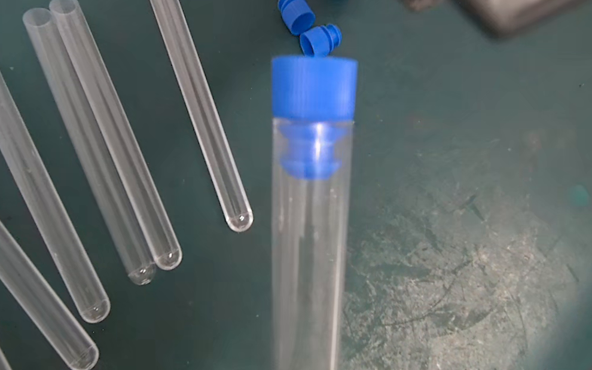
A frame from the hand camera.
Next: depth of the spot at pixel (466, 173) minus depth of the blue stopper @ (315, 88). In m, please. 0.143 metres.
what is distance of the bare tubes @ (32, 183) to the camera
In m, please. 0.210 metres.
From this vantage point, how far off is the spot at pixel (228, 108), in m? 0.220 metres.
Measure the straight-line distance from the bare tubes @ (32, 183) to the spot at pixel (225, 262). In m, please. 0.107 metres.
